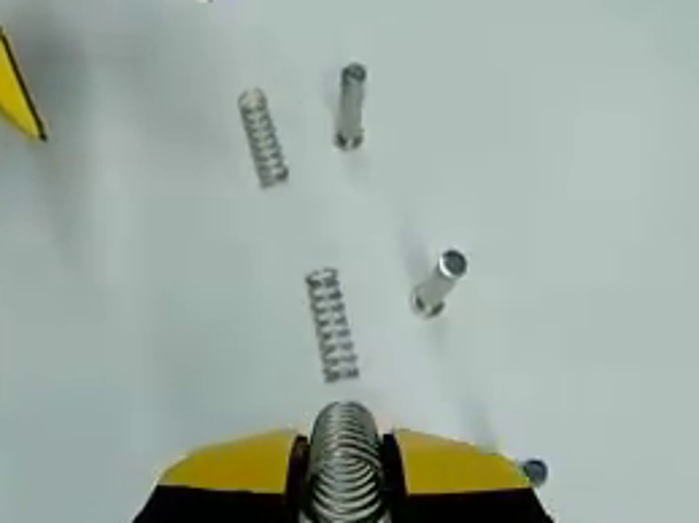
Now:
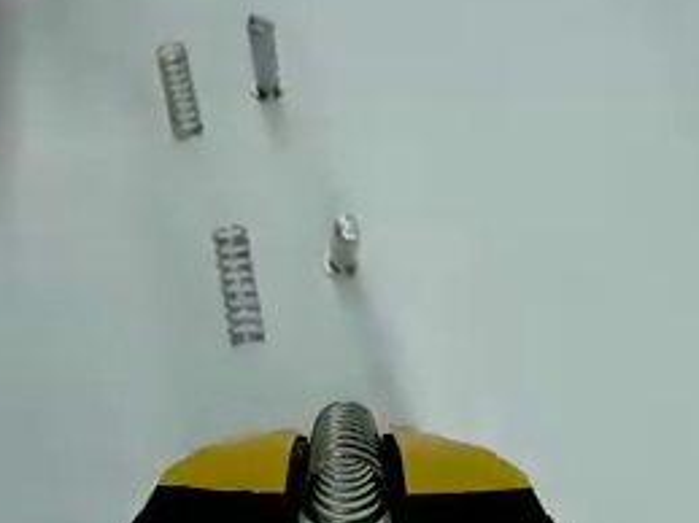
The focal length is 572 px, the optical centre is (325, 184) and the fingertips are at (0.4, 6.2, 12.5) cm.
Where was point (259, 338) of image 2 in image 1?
[354, 375]
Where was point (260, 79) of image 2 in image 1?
[341, 128]
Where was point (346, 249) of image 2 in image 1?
[443, 287]
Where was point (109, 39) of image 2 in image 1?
[191, 84]
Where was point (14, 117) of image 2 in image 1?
[90, 158]
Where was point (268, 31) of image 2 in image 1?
[360, 79]
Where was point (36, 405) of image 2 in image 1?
[121, 445]
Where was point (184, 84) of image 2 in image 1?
[267, 131]
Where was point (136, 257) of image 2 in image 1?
[226, 299]
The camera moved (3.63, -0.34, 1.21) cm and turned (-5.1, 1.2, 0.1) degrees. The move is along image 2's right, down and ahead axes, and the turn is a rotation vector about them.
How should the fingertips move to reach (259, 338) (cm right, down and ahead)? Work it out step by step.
In image 1: (354, 375)
Lens distortion: small
Corrected for the turn = (354, 375) rotated by (5.1, -1.2, -0.1) degrees = (342, 320)
Parallax in x = 342 − 259 = 83 px
Pixels from centre = 342 − 325 = 17 px
Depth = (focal length × move right − pixels from centre × move ahead) / parallax = (572 × 3.63 − 17 × 1.21) / 83 = (2076.36 − 20.57) / 83 = 2055.79 / 83 = 24.8 cm
Right of the camera ≈ -2.9 cm
Down from the camera ≈ 6.9 cm
Offset = (right, down, depth) − fingertips = (-2.9, 6.9, 24.8) − (0.4, 6.2, 12.5) = (-3.3, 0.7, 12.3) cm
Is that point where the fingertips would close? no
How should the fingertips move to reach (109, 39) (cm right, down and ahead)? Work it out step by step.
In image 1: (191, 84)
Lens distortion: too large to triangulate
Depth ≈ 30.6 cm
Right of the camera ≈ -12.5 cm
Down from the camera ≈ -8.4 cm
Offset = (right, down, depth) − fingertips = (-12.5, -8.4, 30.6) − (0.4, 6.2, 12.5) = (-12.9, -14.6, 18.1) cm
Is that point where the fingertips would close? no
